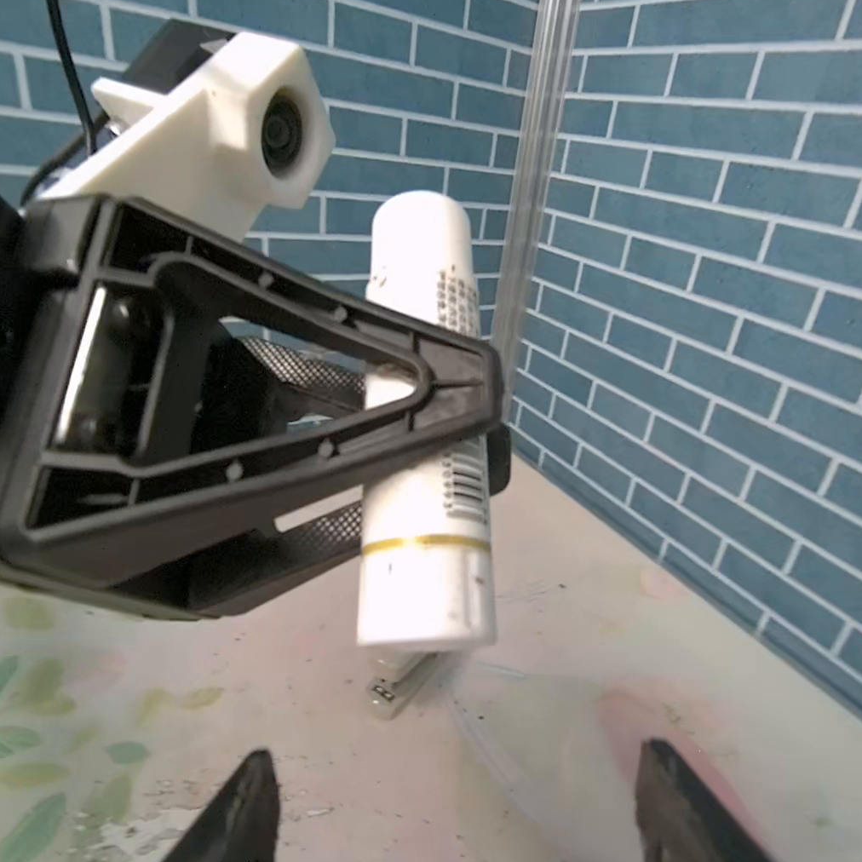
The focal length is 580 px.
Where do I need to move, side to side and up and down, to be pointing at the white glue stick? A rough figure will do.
Roughly 0 centimeters left and 3 centimeters up.
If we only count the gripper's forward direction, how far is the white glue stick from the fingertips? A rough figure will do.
2 centimeters in the pointing direction.
